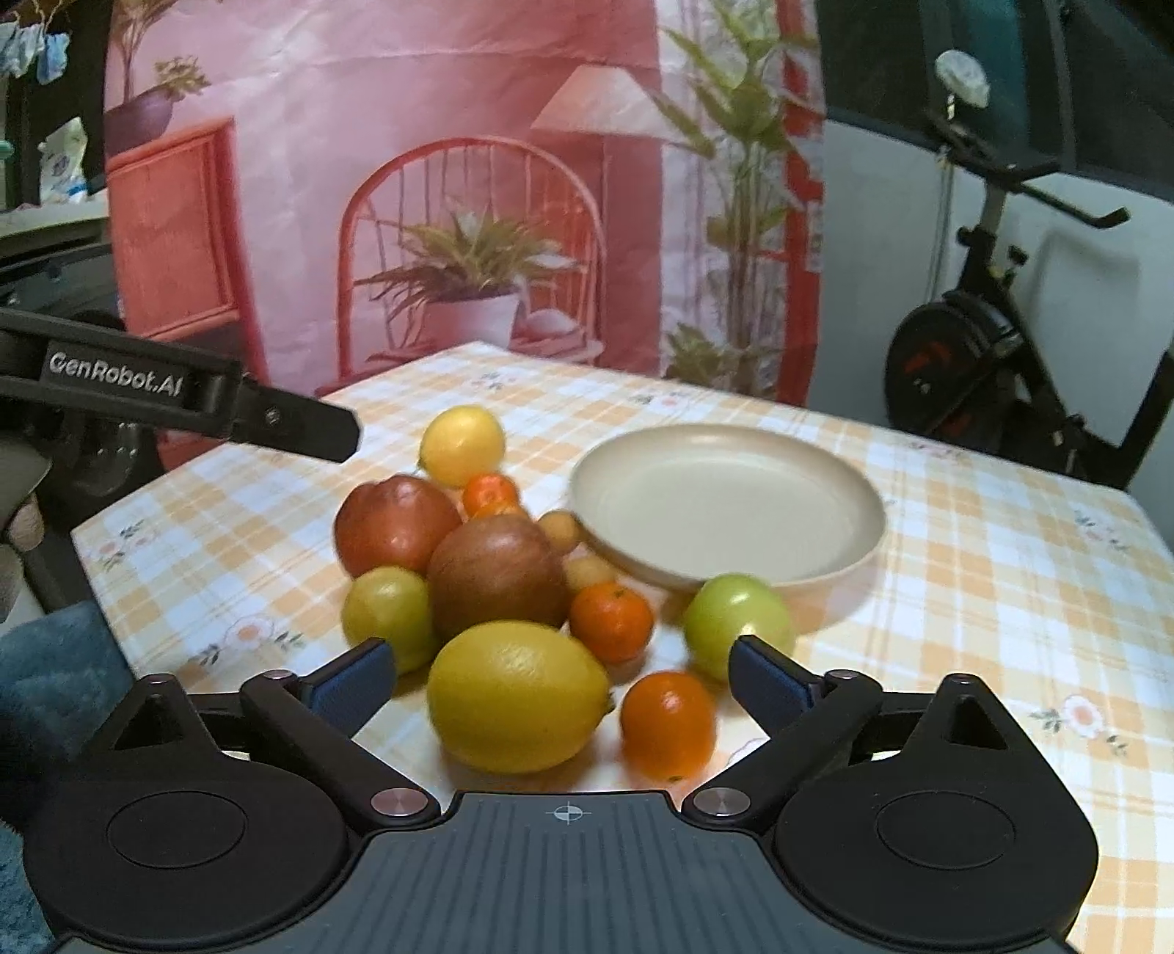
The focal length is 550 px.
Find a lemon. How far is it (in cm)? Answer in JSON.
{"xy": [519, 697], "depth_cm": 16.9}
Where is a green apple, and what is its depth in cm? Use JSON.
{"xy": [735, 604], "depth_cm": 20.9}
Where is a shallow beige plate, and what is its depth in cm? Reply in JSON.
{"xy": [687, 505], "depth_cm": 34.6}
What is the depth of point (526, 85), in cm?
62.2
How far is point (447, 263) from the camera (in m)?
0.729
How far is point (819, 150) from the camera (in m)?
0.819
